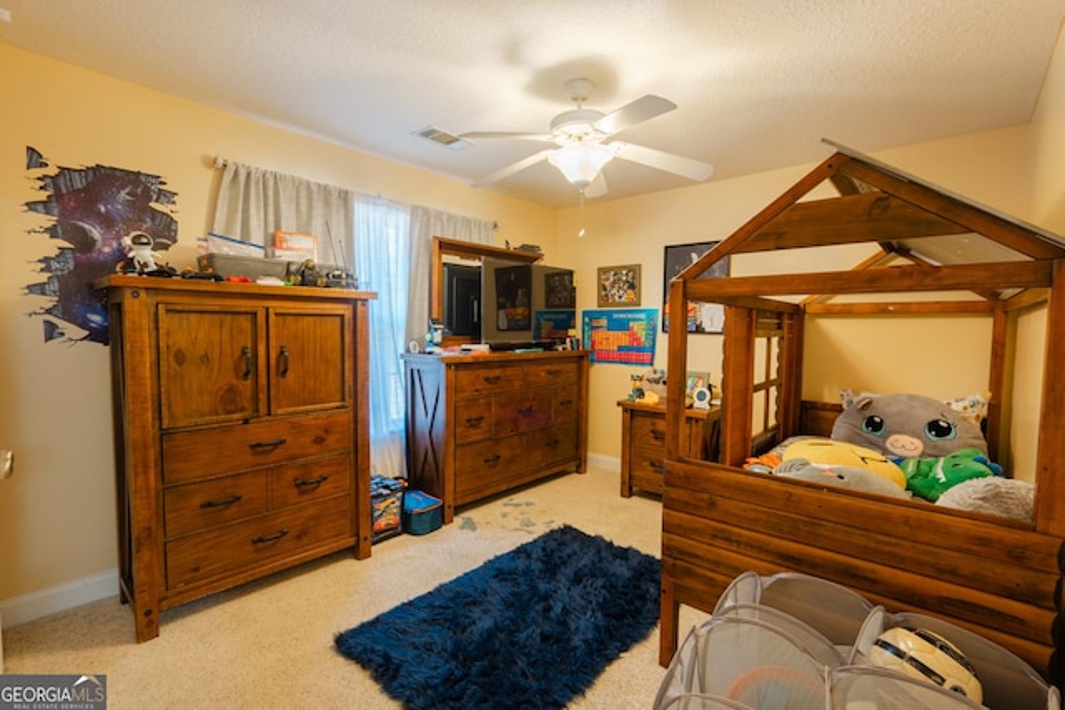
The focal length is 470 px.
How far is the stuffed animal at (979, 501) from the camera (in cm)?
150.1
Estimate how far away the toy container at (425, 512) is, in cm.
290.4
